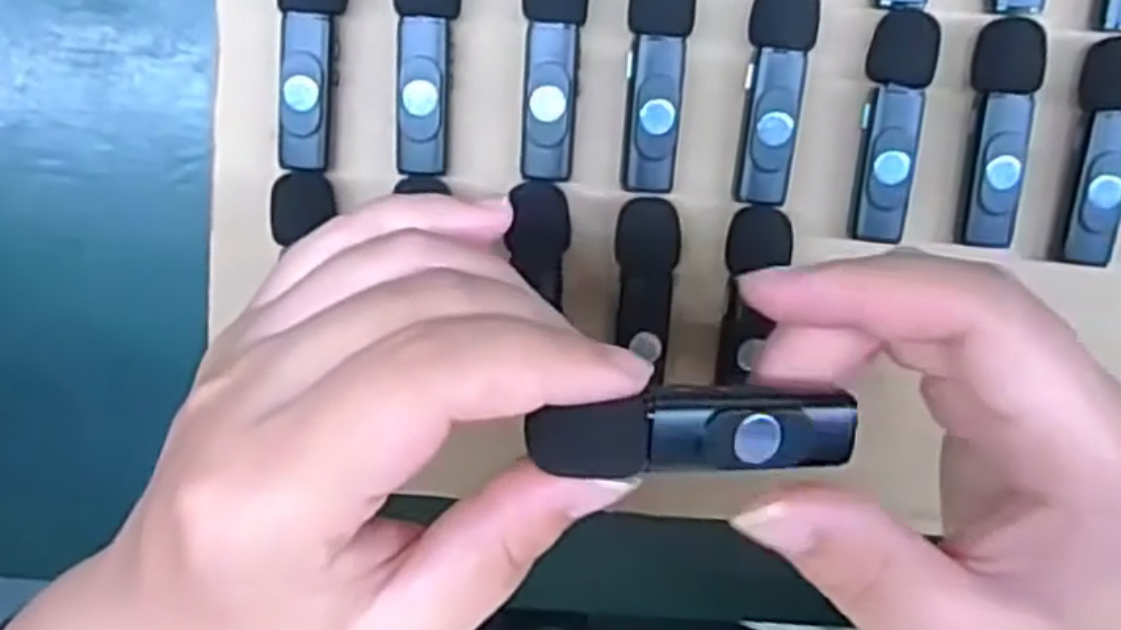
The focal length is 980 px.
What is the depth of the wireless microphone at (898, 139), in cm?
28.9
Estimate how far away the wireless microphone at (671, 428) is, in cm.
18.6
